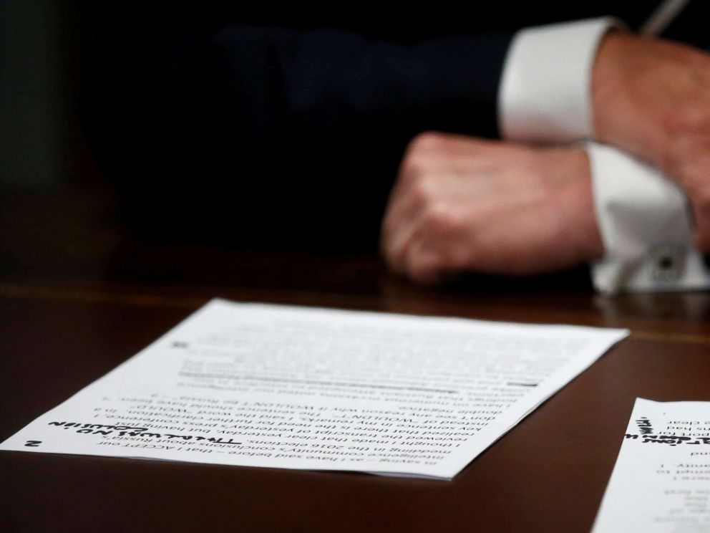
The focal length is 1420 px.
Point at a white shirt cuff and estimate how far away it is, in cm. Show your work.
Position in the image: (551, 82)
Edge pixels: (522, 140), (578, 21)
Size in the image = √((578 - 522)² + (140 - 21)²) = 132 px
Real size ≈ 8.3 cm
Distance from the camera = focal length × real size / size in the image = 1420 × 8.3 / 132 = 89.3 cm
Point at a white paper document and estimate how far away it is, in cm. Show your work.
Position in the image: (318, 390)
Edge pixels: (0, 446), (623, 334)
Size in the image = √((623 - 0)² + (446 - 334)²) = 633 px
Real size ≈ 29.1 cm
Distance from the camera = focal length × real size / size in the image = 1420 × 29.1 / 633 = 65.3 cm
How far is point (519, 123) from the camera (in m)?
0.901
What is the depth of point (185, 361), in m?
0.691
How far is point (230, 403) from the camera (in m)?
0.637
